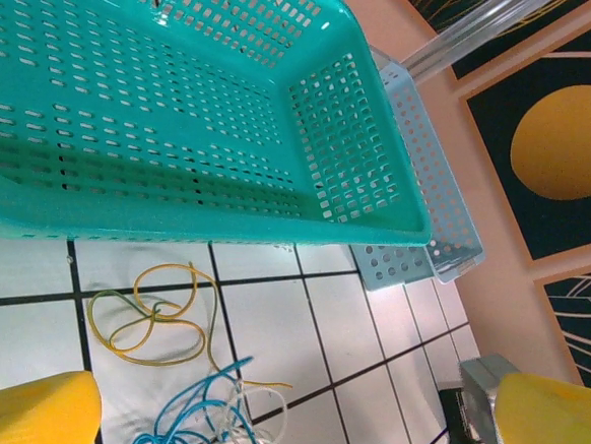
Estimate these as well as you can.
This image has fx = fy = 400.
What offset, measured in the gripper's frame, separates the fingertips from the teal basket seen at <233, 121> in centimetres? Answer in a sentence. Using the gripper's own axes, the move from the fingertips to the teal basket seen at <233, 121> is 5.6 cm to the left, 1.1 cm up and 31.5 cm forward.
